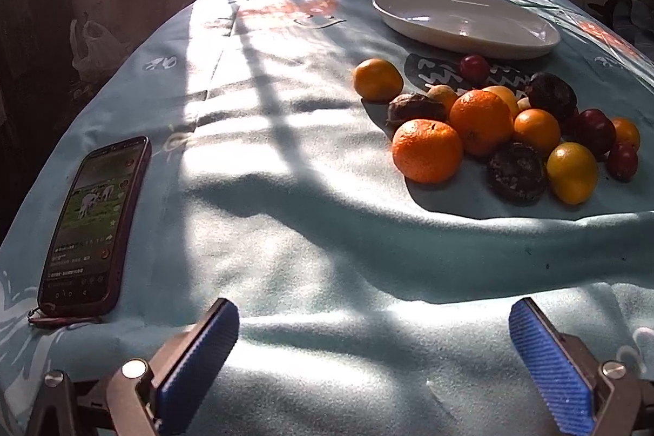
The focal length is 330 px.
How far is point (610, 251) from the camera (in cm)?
16.5
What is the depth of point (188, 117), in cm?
26.0
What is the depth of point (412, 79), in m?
0.308
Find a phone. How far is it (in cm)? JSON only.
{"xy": [103, 195], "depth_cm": 19.1}
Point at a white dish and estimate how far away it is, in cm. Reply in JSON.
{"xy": [460, 21], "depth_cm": 41.5}
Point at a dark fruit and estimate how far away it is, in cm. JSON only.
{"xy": [548, 92], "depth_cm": 22.4}
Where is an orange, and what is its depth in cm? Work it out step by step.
Location: (425, 148)
Edges: (391, 144), (461, 158)
Span in the image = √((461 − 391)² + (158 − 144)²) = 71 px
Real span ≈ 4.5 cm
Distance from the camera = focal length × real span ÷ span in the image = 330 × 4.5 ÷ 71 = 20.9 cm
